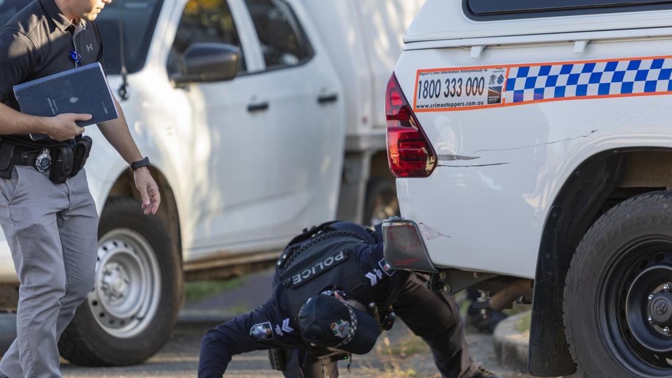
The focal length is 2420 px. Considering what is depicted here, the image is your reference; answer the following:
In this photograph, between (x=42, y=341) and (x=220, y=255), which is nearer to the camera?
(x=42, y=341)

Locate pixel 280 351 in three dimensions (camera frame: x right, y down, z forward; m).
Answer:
(-0.25, 0.72, 10.74)

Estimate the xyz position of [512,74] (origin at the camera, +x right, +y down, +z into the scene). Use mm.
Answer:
(629, -408, 8628)

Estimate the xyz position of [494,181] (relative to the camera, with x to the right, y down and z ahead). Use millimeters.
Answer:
(574, -29, 8744)

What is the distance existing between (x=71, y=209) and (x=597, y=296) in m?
1.98

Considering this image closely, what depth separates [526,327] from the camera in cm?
1323

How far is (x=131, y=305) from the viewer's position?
43.9 ft

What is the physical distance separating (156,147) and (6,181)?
4992 millimetres

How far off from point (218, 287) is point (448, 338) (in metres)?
11.6

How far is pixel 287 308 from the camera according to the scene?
33.6 feet

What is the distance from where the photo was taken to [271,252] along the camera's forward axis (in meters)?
15.6

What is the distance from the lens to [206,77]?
14.0 meters

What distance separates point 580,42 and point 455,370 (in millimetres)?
3098

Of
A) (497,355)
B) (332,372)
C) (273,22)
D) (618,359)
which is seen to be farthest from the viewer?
(273,22)

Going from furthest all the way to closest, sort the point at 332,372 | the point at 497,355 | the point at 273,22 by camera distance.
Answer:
the point at 273,22
the point at 497,355
the point at 332,372

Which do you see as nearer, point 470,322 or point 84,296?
point 84,296

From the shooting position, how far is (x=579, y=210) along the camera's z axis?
867 centimetres

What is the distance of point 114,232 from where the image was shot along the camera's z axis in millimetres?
13122

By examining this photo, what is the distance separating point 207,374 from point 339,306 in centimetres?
74

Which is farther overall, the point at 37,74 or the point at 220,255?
the point at 220,255

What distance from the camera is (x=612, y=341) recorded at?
829 centimetres

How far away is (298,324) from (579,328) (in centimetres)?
182

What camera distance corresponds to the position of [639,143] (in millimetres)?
7952
